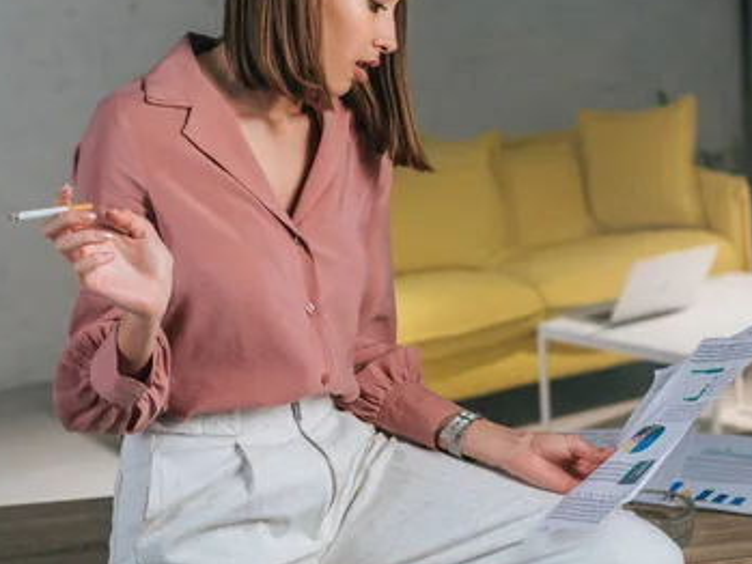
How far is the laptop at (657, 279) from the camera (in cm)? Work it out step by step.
Opposite edges: (610, 320), (717, 245)
Actual size ≈ 31.0 cm
Size in the image = √((717 - 610)² + (320 - 245)²) = 131 px
Focal length ≈ 1770 px
Depth = focal length × actual size / size in the image = 1770 × 31.0 / 131 = 418.9 cm
